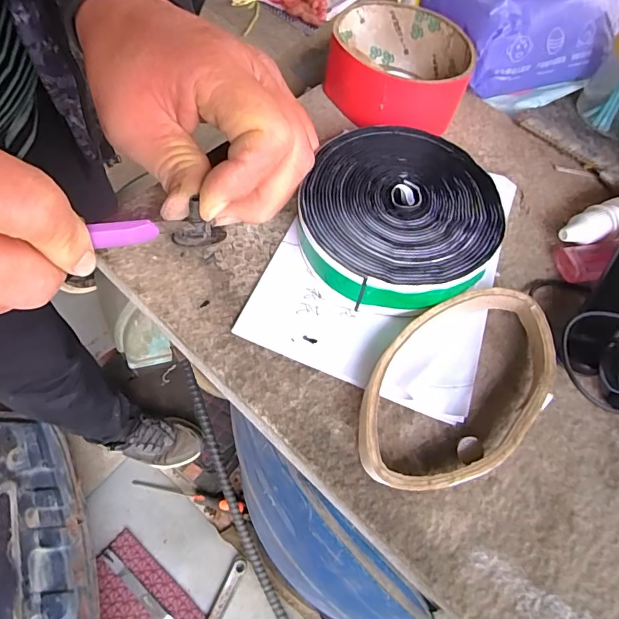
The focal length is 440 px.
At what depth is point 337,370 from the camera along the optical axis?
0.192 m

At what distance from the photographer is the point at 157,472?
1.064 m

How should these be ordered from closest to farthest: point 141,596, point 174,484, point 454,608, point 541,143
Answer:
1. point 454,608
2. point 541,143
3. point 141,596
4. point 174,484

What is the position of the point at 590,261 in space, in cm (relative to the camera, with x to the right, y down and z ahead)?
(13.8, -2.4, 21.8)

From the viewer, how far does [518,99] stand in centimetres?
30.4

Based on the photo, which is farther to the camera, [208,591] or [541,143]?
[208,591]

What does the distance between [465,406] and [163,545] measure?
3.270ft

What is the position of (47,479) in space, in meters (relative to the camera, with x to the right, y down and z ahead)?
(-0.562, 0.364, 0.953)

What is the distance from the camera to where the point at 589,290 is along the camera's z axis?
0.220 m

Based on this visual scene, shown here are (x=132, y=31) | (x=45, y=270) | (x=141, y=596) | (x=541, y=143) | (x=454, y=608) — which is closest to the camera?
(x=454, y=608)

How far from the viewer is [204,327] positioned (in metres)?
0.198

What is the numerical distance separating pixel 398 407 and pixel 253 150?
0.124m

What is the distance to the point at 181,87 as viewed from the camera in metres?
0.192

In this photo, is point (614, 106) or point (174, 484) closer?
point (614, 106)

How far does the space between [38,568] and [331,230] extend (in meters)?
1.025

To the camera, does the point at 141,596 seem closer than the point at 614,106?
No

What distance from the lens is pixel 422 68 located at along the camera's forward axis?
0.297m

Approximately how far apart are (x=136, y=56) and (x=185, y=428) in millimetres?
973

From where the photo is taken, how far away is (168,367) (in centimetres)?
117.7

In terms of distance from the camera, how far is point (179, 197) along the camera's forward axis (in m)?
0.195

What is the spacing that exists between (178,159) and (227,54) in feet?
0.163

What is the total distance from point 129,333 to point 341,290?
33.70 inches

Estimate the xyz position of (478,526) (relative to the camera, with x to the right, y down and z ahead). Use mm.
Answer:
(63, 82, 167)
